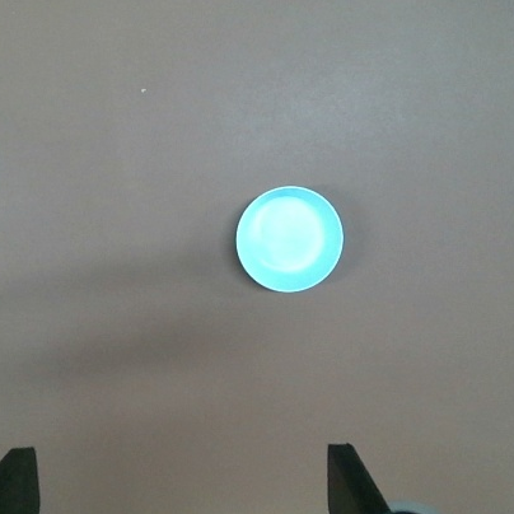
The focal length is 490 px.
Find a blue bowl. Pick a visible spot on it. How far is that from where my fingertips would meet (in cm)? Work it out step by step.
Where the fingertips would meet: pixel (183, 453), depth: about 16.4 cm
Blue bowl: pixel (290, 228), depth: about 58.2 cm
Ahead = object depth - fingertip depth = 58.2 - 16.4 = 41.8 cm
Right of the fingertips: about 9.9 cm
Down from the fingertips: about -11.4 cm
Distance = sqrt(ahead^2 + right^2 + down^2) = sqrt(41.8^2 + 9.9^2 + (-11.4)^2) = 44.4 cm
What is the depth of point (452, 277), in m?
0.589
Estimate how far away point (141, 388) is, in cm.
63.8
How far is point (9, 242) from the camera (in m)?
0.614
